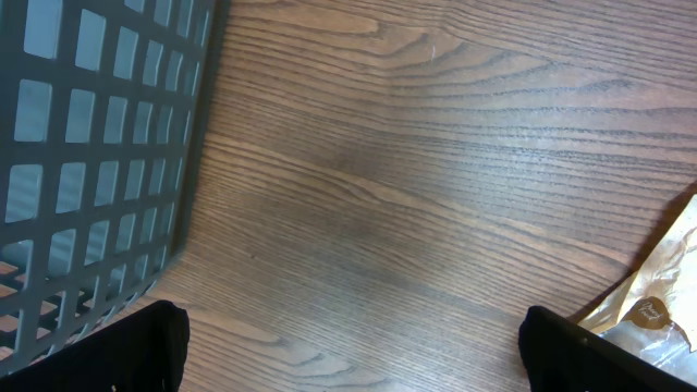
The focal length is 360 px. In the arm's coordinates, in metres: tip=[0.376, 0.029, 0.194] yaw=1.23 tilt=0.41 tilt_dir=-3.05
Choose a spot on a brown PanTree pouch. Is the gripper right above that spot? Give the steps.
Brown PanTree pouch: pixel (643, 319)
Where the gripper would land: (393, 217)
Offset right in the image ≈ 0.174 m
Offset up in the image ≈ -0.060 m
Image right, in the arm's axes = (cos(yaw), sin(yaw)) = (cos(1.23), sin(1.23)) = (0.334, 0.942)
Image up, in the arm's axes = (-sin(yaw), cos(yaw)) = (-0.942, 0.334)
Move = offset right · image right + offset up · image up = 0.174 · (0.334, 0.942) + (-0.060) · (-0.942, 0.334) = (0.115, 0.144) m
New position = tip + move = (0.376, 0.029) + (0.115, 0.144) = (0.491, 0.173) m
Length of the move = √(0.115² + 0.144²) = 0.184 m
Lined up (within 0.02 m)? 0.184 ≥ 0.02, so no
